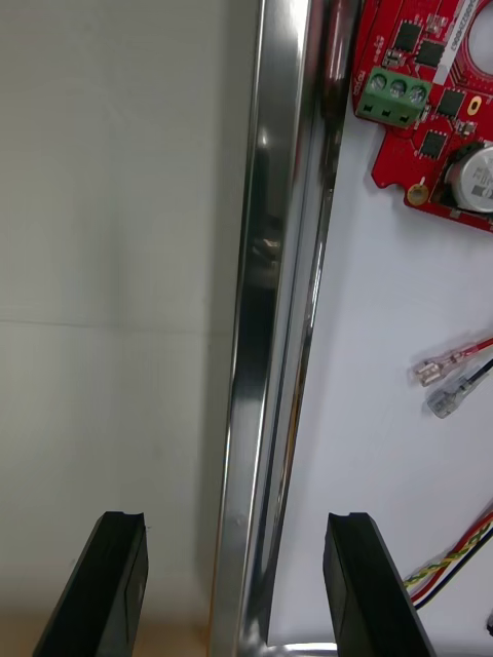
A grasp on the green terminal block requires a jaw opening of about 0.6 in.
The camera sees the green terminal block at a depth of 3.9 in.
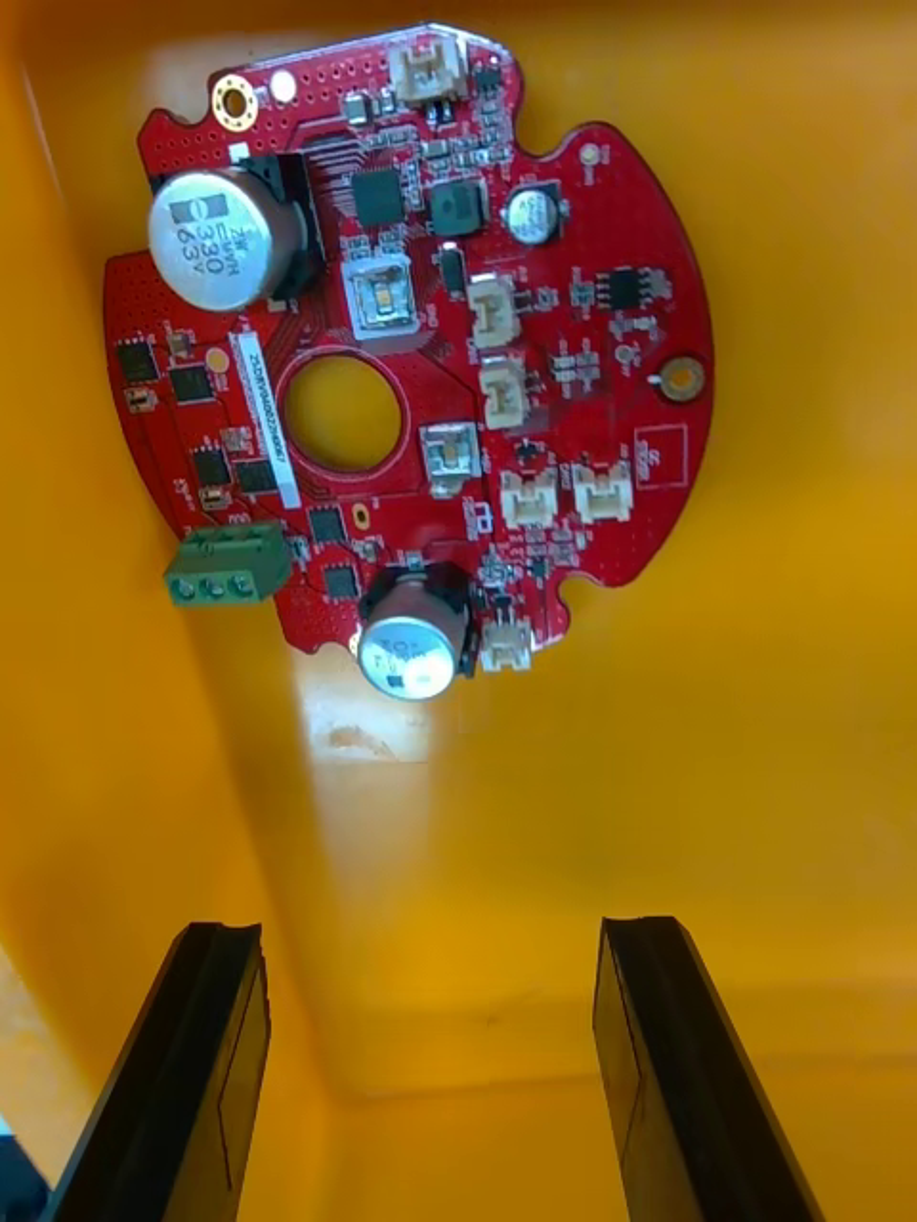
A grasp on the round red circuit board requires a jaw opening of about 3.6 in.
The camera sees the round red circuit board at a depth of 4.3 in.
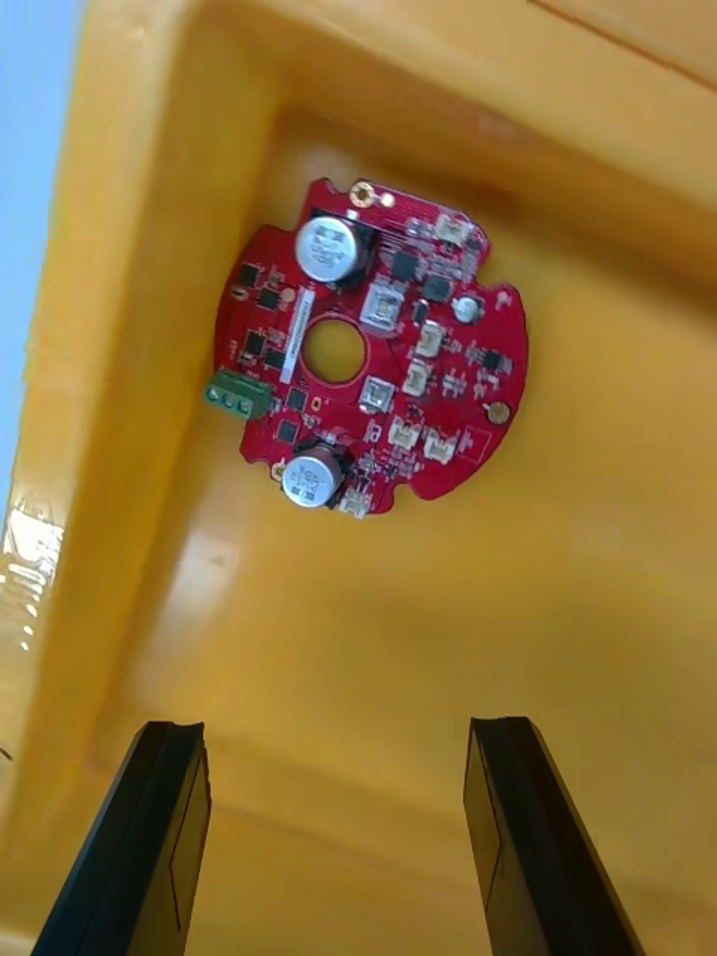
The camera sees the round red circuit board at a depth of 6.6 in.
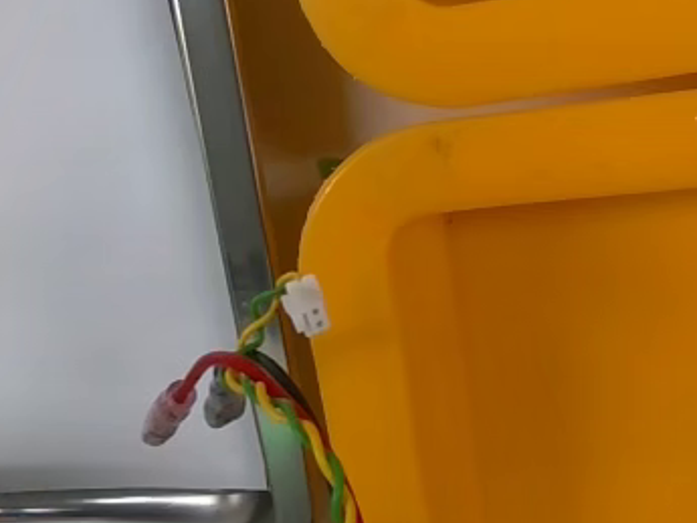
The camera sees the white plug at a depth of 5.5 in.
